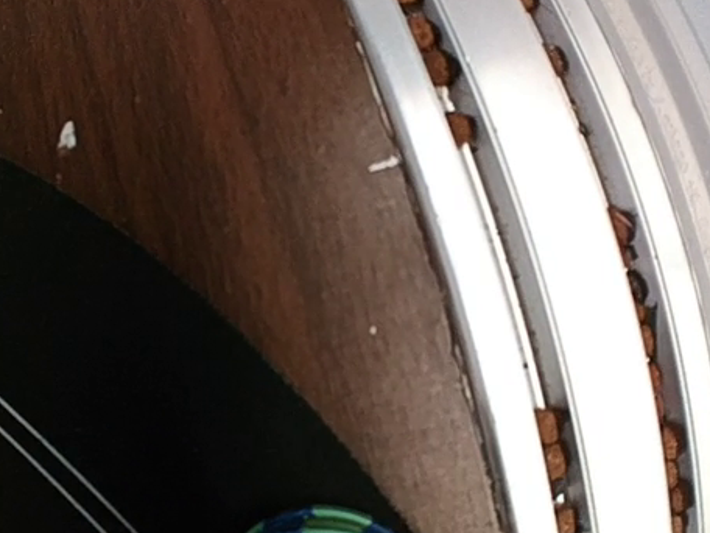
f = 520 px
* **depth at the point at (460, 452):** 3.8 inches
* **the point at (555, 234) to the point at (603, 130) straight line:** 1.1 inches
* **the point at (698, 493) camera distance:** 3.8 inches
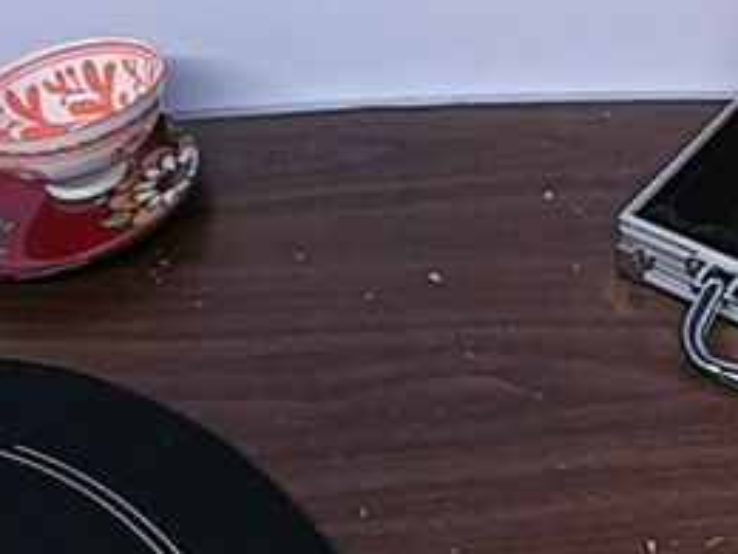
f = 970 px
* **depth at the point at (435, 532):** 13.4 inches
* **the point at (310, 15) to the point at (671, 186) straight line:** 10.0 inches
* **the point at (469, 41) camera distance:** 22.9 inches
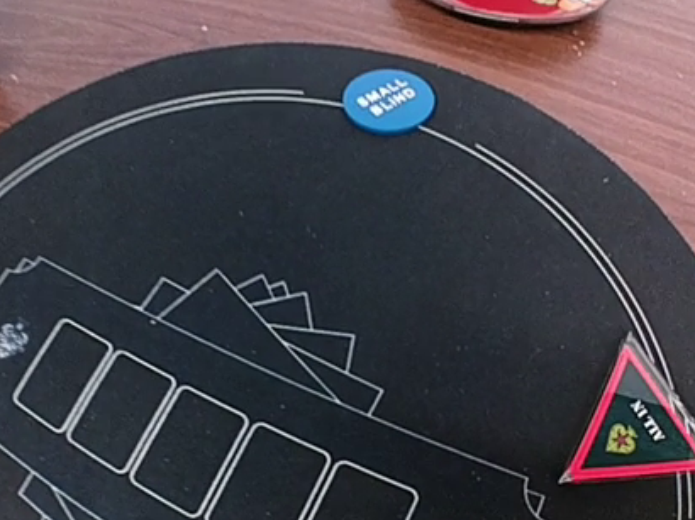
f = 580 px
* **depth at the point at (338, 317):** 9.4 inches
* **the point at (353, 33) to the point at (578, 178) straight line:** 6.6 inches
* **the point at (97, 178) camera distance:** 11.3 inches
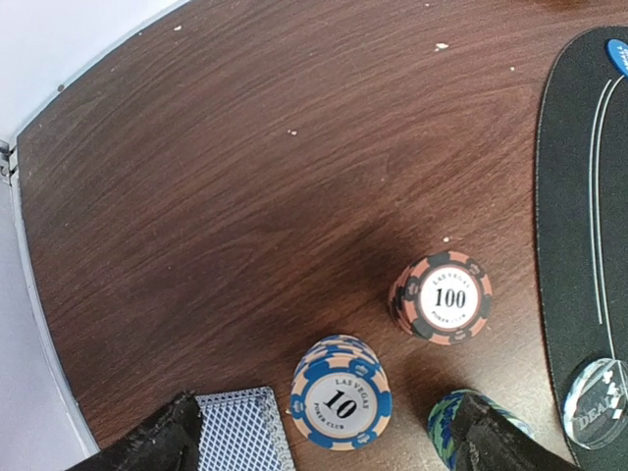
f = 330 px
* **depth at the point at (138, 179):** 7.8 inches
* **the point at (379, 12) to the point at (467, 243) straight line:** 7.3 inches
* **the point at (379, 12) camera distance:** 8.2 inches
